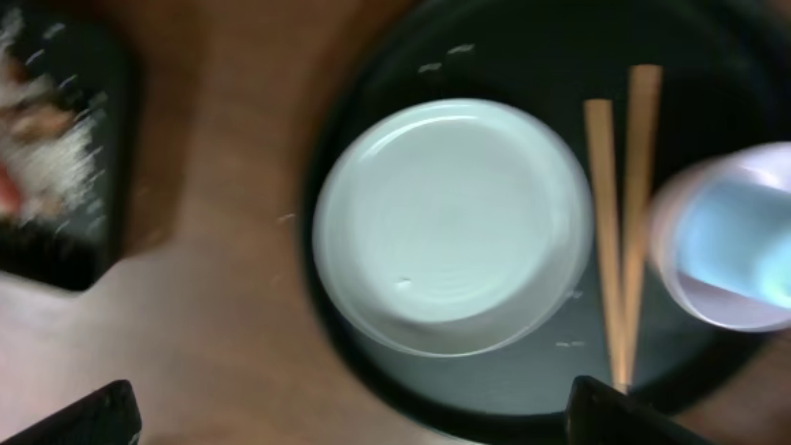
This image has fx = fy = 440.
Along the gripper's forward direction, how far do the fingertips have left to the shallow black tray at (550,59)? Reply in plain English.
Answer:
The gripper's remaining advance to be level with the shallow black tray at (550,59) is 9.8 inches.
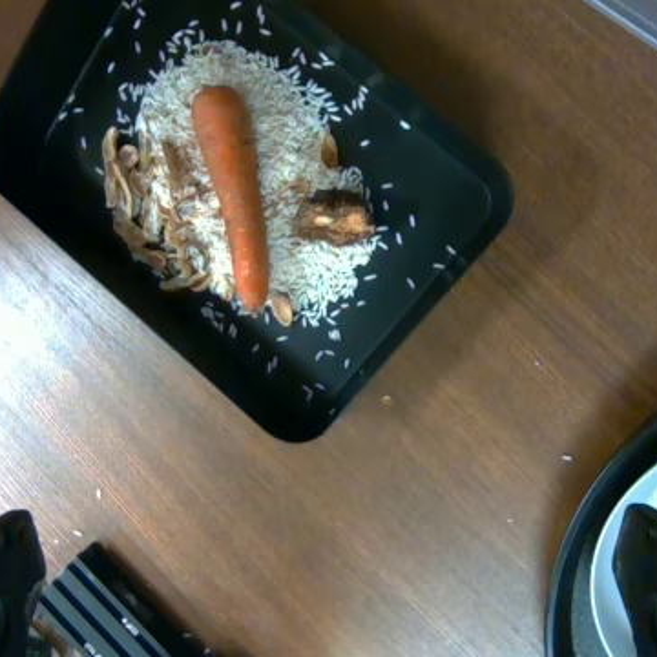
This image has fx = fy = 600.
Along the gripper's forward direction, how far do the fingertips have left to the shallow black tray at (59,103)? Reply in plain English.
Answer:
The gripper's remaining advance to be level with the shallow black tray at (59,103) is 12.8 inches.
